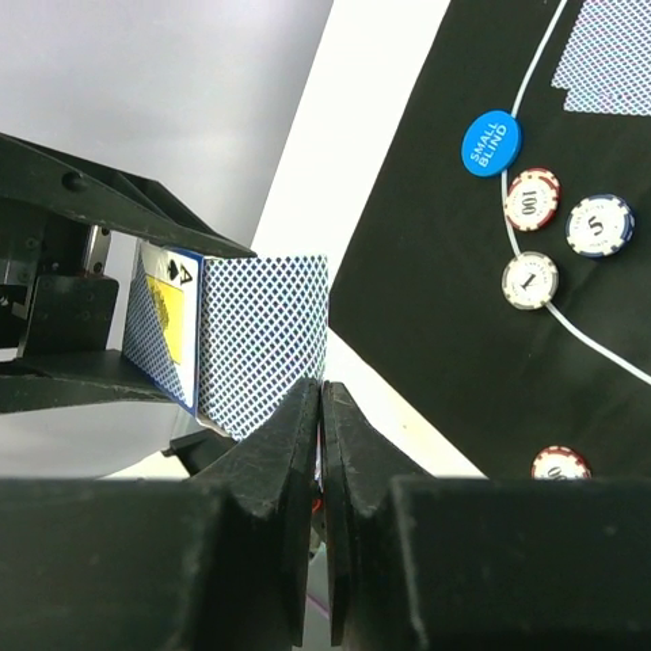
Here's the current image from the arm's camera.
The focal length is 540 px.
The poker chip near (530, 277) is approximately 1.5 inches in width.
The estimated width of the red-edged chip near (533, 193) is 1.5 inches.
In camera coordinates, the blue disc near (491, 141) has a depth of 16.1 inches.
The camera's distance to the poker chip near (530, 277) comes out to 14.5 inches.
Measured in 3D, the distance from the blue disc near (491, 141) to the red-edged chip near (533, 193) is 2.3 inches.
